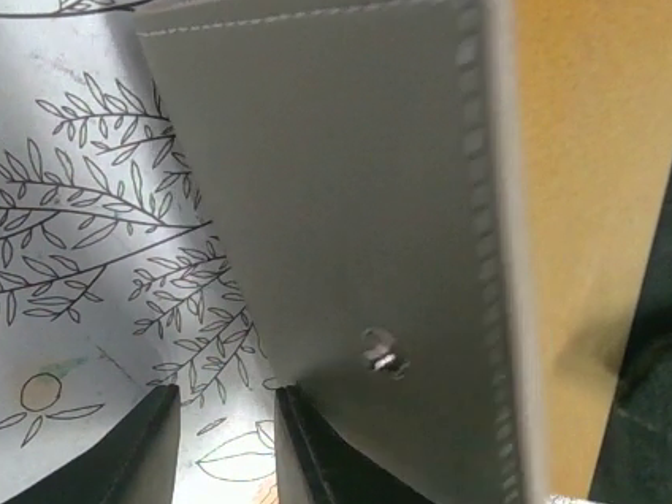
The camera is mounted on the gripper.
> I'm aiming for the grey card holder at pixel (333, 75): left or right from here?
Right.
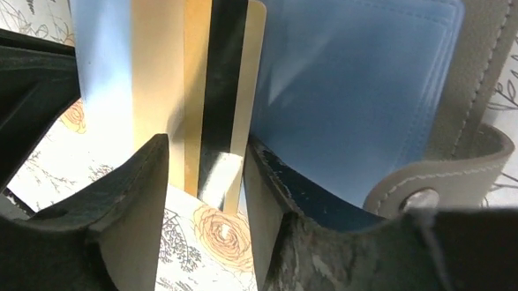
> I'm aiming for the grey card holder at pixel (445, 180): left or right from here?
Right.
